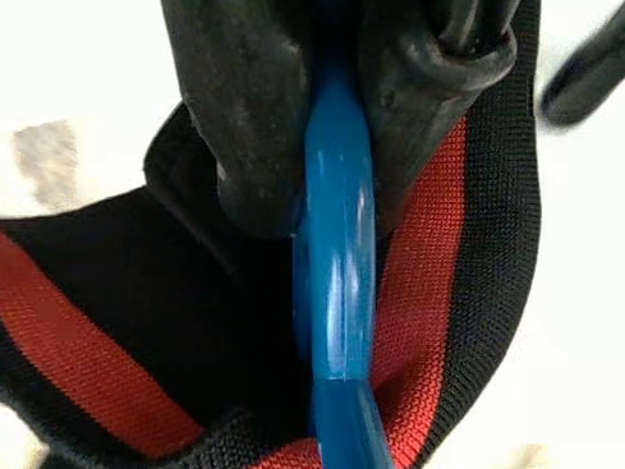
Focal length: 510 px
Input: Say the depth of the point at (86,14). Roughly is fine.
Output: It's 64 cm away.
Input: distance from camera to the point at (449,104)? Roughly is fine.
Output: That's 6 cm.
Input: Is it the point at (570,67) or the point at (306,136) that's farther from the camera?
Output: The point at (570,67) is further away.
